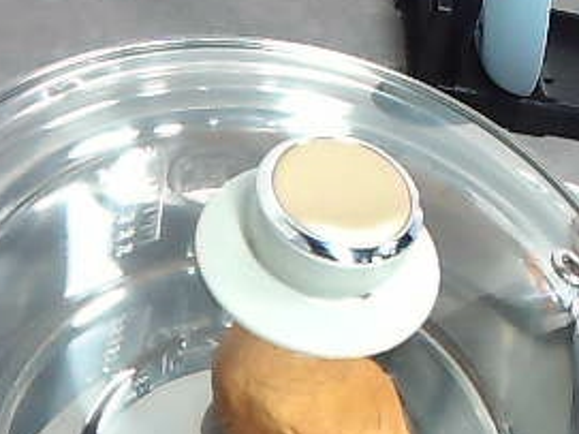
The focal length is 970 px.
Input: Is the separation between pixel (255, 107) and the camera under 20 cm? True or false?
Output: False.
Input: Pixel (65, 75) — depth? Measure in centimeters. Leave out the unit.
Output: 33.8
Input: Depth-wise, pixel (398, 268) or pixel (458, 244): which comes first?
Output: pixel (398, 268)
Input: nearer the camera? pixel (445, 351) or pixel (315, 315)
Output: pixel (315, 315)
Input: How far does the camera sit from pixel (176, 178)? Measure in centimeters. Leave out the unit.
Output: 38.0
